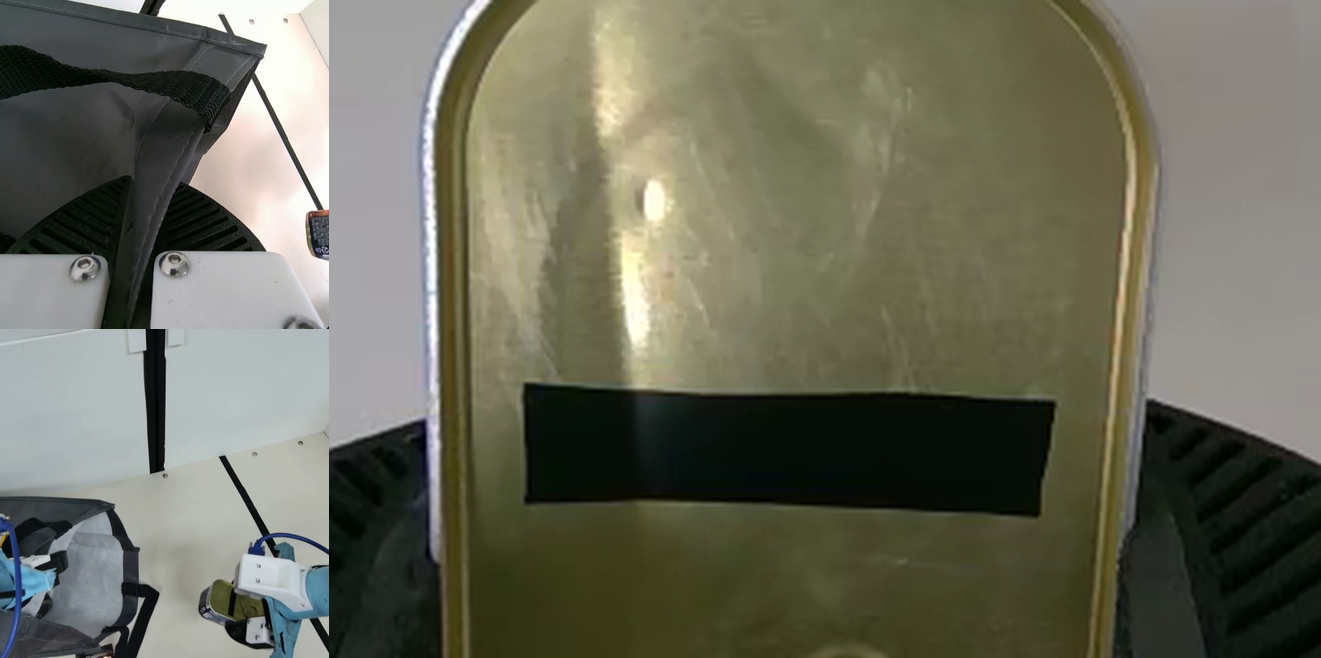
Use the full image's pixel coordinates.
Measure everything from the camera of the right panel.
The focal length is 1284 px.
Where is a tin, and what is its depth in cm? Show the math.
Pixel: (785, 260)
Endpoints: (431, 509), (1133, 509)
Size in pixels = 1133 - 431 = 702 px
Real size ≈ 5.4 cm
Distance from the camera = focal length · real size / size in pixels = 1284 · 5.4 / 702 = 9.9 cm
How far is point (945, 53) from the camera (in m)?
0.094
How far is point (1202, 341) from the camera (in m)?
0.271
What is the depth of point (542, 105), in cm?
9.3
